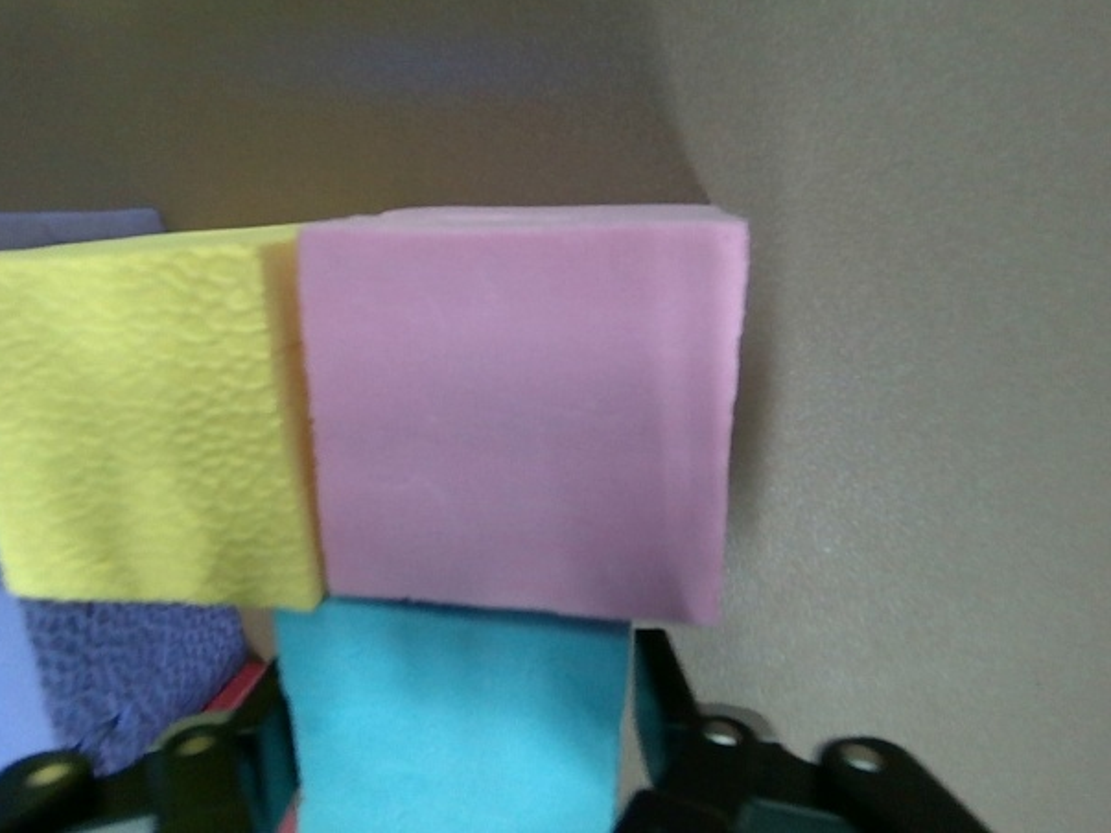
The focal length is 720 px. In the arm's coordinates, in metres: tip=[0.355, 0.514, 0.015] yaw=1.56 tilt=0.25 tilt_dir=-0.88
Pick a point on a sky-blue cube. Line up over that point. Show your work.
Sky-blue cube: at (454, 723)
Going straight down, the gripper lands at: (478, 653)
Error right in the image ≈ 0.007 m (measured parallel to the ground, though from here the point appears left of the landing spot)
Error up in the image ≈ 0.017 m (measured parallel to the ground, though from here the point appears below the landing spot)
Image right, in the arm's axes = (cos(yaw), sin(yaw)) = (cos(1.56), sin(1.56)) = (0.011, 1.000)
Image up, in the arm's axes = (-sin(yaw), cos(yaw)) = (-1.000, 0.011)
Move = error right · image right + error up · image up = 0.007 · (0.011, 1.000) + 0.017 · (-1.000, 0.011) = (-0.017, 0.007) m
New position = tip + move = (0.355, 0.514) + (-0.017, 0.007) = (0.338, 0.521) m
Length of the move = √((-0.017)² + 0.007²) = 0.018 m
Lined up before moving (within 0.02 m)? 0.018 < 0.02, so yes
